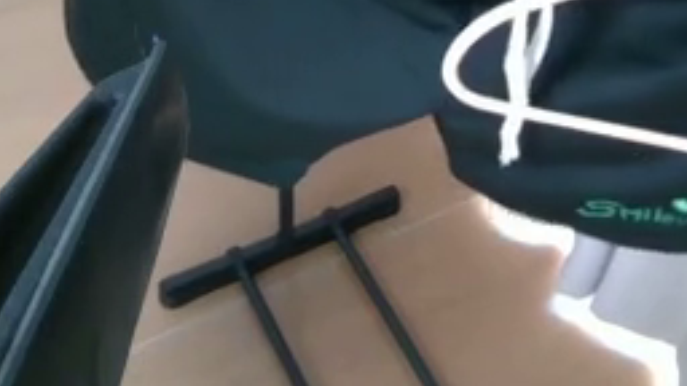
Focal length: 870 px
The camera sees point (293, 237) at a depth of 55.4 in.
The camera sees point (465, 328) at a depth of 54.0 in.
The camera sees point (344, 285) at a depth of 55.4 in.
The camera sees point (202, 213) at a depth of 58.2 in.
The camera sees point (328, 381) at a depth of 51.3 in.
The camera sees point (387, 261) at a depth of 56.7 in.
